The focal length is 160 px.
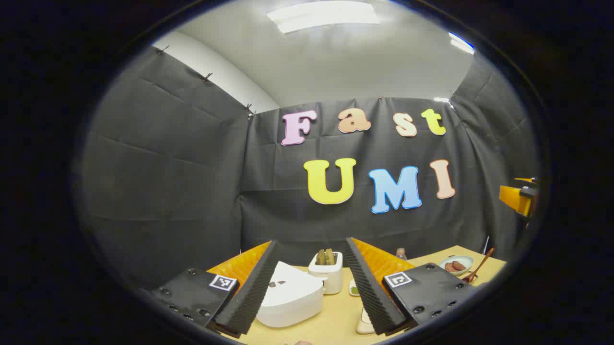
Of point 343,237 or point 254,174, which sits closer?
point 343,237

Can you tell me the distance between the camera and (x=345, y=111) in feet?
3.573

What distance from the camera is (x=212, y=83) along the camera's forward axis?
88.6cm

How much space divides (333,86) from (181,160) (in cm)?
286.5

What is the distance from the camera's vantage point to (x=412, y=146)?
0.888 m

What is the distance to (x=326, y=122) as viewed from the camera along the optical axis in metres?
1.104

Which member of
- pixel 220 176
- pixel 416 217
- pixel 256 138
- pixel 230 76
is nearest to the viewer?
pixel 416 217

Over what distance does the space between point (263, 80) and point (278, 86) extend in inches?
15.44

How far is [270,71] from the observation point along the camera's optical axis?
225.0 cm

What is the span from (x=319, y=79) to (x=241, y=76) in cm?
151.4

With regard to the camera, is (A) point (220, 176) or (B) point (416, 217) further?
(A) point (220, 176)

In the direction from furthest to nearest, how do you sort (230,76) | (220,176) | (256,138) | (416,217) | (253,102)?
(253,102), (230,76), (256,138), (220,176), (416,217)

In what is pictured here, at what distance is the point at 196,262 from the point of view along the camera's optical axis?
63.6 centimetres

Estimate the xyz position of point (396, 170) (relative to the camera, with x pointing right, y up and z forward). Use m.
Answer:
(0.582, 0.028, 0.889)

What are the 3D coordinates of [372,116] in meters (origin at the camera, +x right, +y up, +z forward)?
(0.490, 0.502, 1.016)

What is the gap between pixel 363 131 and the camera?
100.9 cm

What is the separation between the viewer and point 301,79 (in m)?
2.424

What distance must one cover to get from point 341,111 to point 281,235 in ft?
3.759

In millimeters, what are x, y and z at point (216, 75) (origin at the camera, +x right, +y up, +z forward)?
(-1474, 1794, 1586)

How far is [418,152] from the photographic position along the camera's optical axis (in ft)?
2.845

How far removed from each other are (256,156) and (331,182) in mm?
661

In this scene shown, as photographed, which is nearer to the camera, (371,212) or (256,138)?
(371,212)

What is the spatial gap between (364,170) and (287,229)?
2.248ft
